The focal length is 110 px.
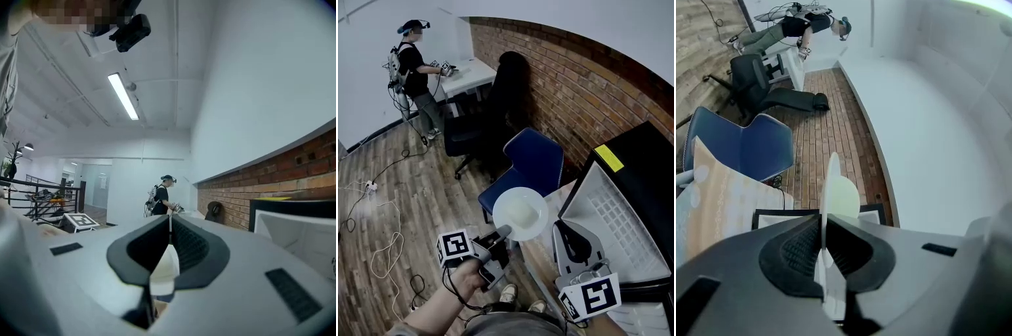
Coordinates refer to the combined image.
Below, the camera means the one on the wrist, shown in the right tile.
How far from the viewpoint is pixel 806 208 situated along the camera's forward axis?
0.725 m

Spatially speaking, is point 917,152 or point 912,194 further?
point 917,152

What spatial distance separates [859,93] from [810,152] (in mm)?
820

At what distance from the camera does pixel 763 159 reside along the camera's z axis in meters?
0.565

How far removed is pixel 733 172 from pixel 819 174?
599 millimetres

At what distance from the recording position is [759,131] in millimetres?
576

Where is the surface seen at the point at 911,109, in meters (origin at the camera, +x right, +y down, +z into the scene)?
(0.690, -0.565, 0.955)

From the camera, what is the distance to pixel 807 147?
3.031ft

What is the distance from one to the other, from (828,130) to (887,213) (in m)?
0.855

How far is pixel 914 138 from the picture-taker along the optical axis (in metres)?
0.813

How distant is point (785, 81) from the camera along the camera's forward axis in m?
1.491

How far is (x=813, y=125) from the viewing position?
1031 millimetres

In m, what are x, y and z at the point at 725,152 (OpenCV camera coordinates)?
(-0.734, -0.094, 0.437)

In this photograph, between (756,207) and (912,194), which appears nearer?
(756,207)

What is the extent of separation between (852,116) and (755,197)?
108.5cm

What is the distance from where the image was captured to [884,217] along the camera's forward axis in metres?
0.335

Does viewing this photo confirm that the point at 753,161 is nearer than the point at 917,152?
Yes
